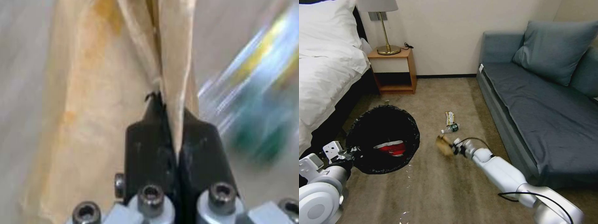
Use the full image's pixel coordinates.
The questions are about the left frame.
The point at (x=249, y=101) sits 366 millimeters from the camera.
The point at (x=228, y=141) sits 368 millimeters from the camera.
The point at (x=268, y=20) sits 505 millimeters from the camera.
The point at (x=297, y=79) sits 443 millimeters from the camera.
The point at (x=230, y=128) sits 366 millimeters from the camera.
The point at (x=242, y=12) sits 506 millimeters from the camera.
